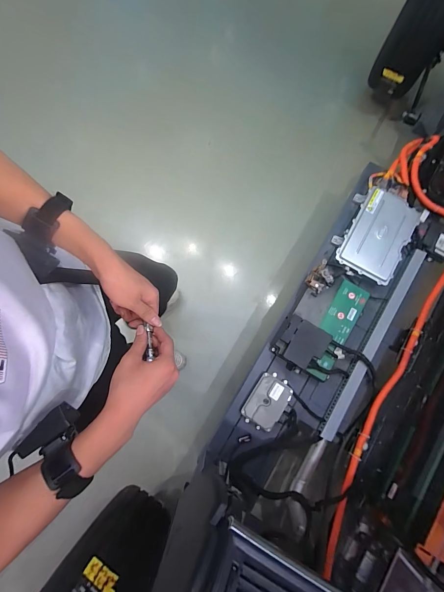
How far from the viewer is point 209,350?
4.454ft

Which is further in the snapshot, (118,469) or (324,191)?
(324,191)

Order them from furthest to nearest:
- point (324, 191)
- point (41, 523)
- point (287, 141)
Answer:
point (287, 141) > point (324, 191) > point (41, 523)

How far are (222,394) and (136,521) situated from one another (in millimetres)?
616

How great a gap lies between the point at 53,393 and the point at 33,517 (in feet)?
0.448

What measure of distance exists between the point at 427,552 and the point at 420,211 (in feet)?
3.348

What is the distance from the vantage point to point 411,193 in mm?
1105

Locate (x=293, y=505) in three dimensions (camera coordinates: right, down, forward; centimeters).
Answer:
(23.8, 69.4, 98.4)

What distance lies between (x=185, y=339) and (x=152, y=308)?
0.964 m

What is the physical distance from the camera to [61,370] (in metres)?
0.411

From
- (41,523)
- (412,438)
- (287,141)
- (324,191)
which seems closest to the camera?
(41,523)

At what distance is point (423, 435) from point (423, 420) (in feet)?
0.150

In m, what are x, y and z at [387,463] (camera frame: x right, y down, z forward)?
(0.507, 0.513, 0.906)

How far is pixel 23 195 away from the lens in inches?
13.79

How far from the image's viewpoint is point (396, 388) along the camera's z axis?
98.7cm

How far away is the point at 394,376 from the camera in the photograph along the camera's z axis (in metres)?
0.980

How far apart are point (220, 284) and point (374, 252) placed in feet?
2.453

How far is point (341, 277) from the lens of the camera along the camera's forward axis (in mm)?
1028

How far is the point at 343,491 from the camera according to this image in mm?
897

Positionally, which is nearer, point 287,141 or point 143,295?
point 143,295

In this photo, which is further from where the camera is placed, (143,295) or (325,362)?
(325,362)

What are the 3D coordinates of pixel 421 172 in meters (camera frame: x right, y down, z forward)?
(0.769, -0.475, 1.142)

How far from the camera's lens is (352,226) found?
1.054 metres
